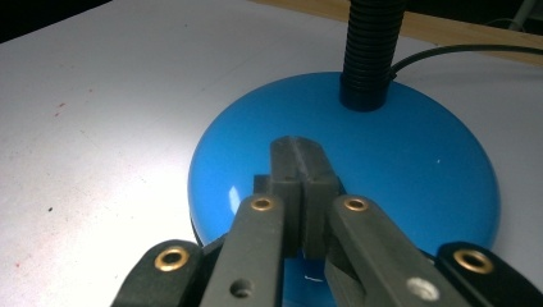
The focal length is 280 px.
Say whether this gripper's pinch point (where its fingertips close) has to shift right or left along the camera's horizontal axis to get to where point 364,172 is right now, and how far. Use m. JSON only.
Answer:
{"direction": "right", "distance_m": 0.031}

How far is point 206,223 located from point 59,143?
143mm

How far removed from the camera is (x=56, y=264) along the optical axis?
0.130m

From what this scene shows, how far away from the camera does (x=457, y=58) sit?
0.214m

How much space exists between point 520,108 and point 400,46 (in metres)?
0.101

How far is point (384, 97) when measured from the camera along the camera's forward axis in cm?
14.4

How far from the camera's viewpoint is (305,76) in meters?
0.171

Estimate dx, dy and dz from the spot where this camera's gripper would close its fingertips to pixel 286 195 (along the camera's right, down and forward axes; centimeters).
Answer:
(-0.5, 0.5, -3.5)

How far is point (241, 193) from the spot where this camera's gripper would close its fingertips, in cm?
2.4

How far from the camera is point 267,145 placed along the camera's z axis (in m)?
0.134

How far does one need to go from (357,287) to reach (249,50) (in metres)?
0.230

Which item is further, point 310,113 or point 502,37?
point 502,37

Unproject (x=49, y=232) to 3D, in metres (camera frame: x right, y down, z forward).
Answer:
(-0.114, 0.041, 0.142)

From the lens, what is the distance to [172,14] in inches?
13.00

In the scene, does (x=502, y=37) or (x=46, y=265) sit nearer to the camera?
(x=46, y=265)

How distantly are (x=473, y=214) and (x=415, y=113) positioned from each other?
0.057m

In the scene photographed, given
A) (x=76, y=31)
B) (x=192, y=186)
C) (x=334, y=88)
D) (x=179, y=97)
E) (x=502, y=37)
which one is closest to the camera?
(x=192, y=186)

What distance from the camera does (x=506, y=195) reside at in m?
0.132

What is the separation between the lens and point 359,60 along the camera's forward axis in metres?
0.129

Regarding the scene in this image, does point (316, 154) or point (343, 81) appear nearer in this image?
point (316, 154)

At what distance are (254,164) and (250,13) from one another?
0.249 m

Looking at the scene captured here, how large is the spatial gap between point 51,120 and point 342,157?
214 millimetres

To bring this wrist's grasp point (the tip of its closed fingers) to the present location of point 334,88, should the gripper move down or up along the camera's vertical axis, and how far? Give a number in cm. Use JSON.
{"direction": "up", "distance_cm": 4.4}

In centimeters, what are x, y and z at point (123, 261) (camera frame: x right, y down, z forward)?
(-6.8, 5.0, 12.8)

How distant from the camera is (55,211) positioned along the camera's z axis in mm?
150

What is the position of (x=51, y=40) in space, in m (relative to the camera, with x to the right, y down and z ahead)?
(-0.244, -0.126, 0.308)

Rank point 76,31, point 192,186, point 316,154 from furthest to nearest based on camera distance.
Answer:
1. point 76,31
2. point 192,186
3. point 316,154
